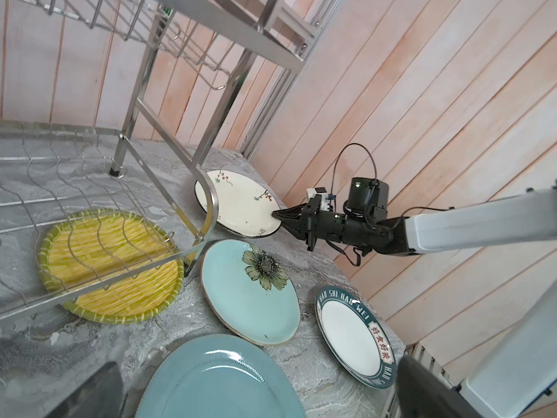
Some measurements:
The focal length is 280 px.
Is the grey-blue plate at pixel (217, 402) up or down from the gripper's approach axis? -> down
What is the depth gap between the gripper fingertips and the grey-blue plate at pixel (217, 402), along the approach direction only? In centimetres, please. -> 14.3
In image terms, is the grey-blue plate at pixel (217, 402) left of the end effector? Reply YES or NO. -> YES
